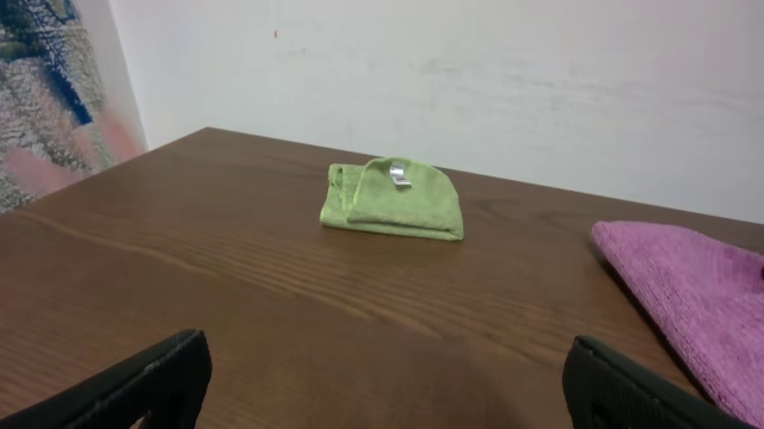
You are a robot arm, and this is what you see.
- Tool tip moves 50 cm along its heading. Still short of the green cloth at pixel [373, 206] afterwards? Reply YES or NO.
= NO.
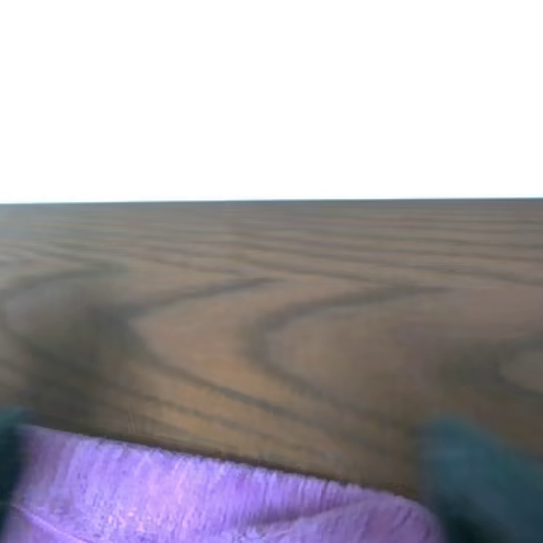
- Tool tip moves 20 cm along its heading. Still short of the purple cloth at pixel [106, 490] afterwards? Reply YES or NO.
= NO.
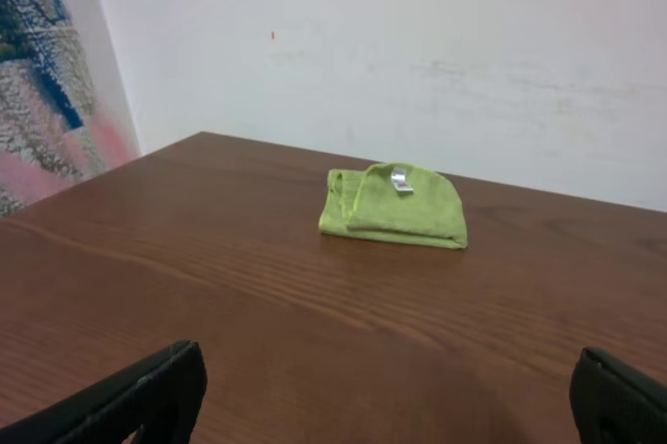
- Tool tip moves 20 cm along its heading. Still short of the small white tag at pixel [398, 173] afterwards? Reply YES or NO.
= YES.
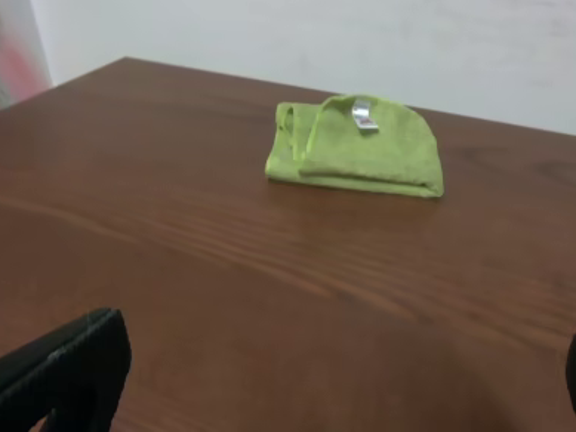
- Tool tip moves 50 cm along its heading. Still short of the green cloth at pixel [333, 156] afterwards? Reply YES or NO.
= NO.
